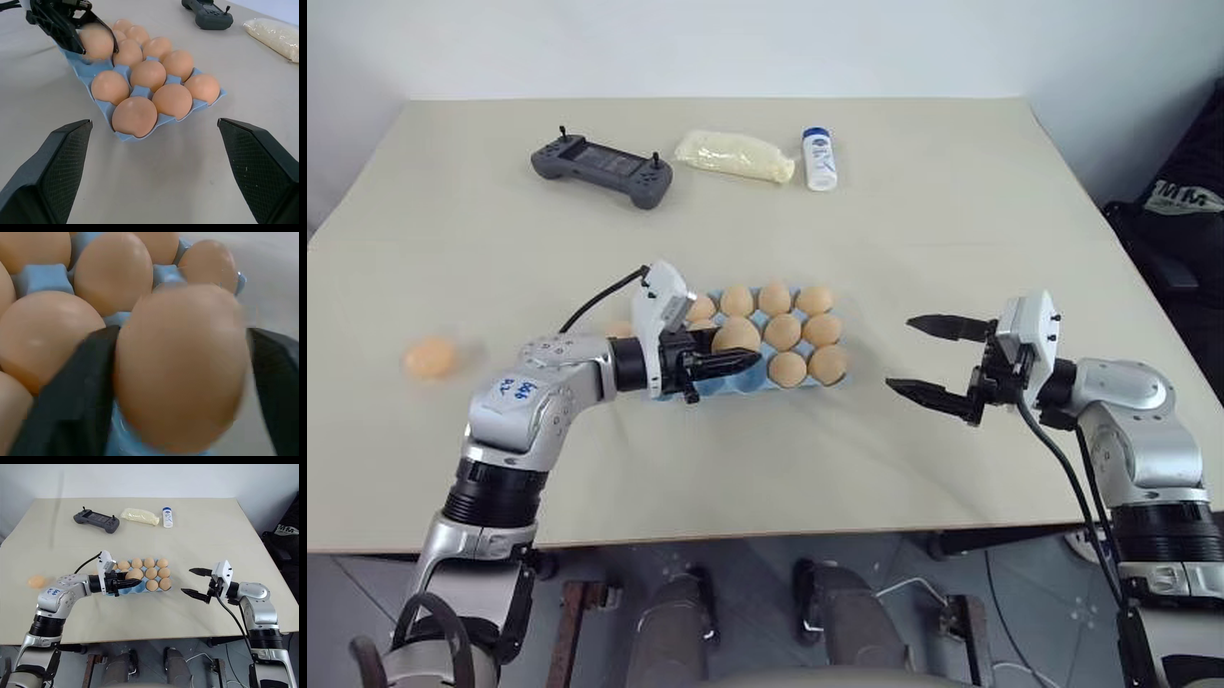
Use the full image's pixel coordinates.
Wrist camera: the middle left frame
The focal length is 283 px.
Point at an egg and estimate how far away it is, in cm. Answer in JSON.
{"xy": [181, 363], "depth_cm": 7.3}
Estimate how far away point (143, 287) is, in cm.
14.7
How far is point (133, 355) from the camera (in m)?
0.077
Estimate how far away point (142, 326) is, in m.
0.080
